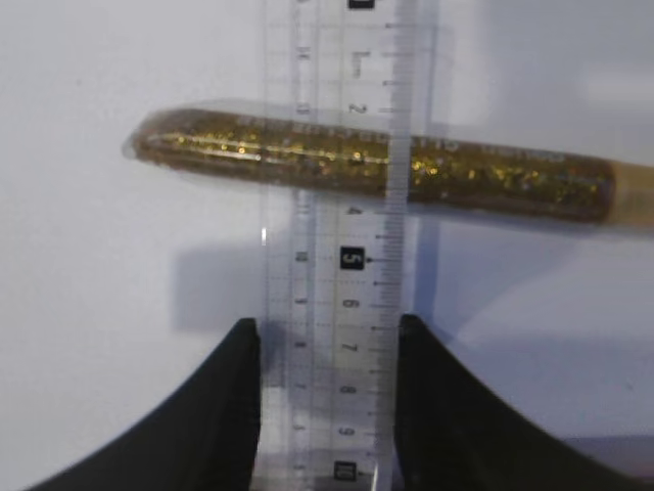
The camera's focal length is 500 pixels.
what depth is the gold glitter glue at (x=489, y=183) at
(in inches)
4.0 inches
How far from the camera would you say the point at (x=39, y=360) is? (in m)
0.132 meters
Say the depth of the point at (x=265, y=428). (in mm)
117 millimeters
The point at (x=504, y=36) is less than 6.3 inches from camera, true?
Yes
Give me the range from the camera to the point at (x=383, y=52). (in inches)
3.8 inches
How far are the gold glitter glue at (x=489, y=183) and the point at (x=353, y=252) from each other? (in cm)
3.1 centimeters
